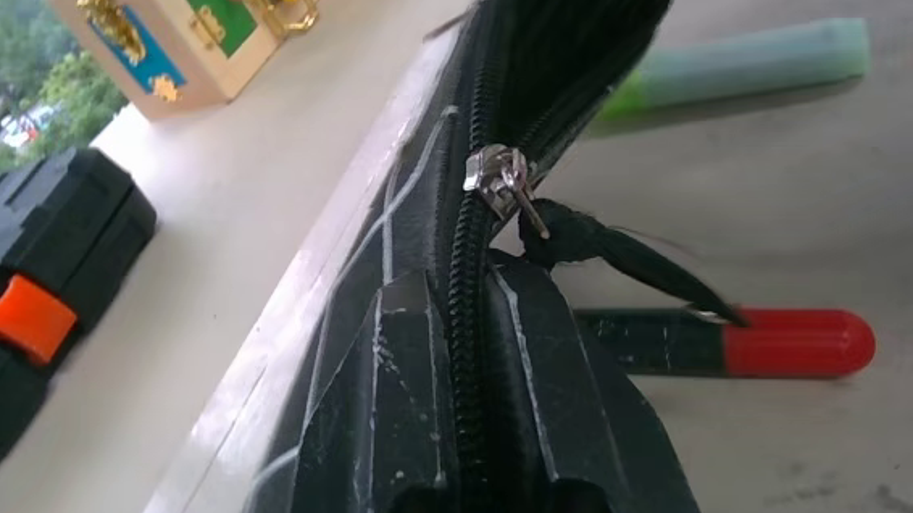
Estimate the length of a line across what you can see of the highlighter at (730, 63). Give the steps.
Actual size: about 2.2 cm
Endpoints: (726, 38), (736, 96)
Size in the image = sqrt((736 - 726)^2 + (96 - 38)^2) = 59 px
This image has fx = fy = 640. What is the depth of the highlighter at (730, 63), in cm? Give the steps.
Distance = focal length * actual size / size in the image = 640 * 2.2 / 59 = 23.9 cm
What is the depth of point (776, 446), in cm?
14.5
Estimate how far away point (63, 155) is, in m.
0.350
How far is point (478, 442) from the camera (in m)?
0.071
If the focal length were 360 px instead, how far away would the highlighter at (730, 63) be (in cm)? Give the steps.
Distance = focal length * actual size / size in the image = 360 * 2.2 / 59 = 13.4 cm
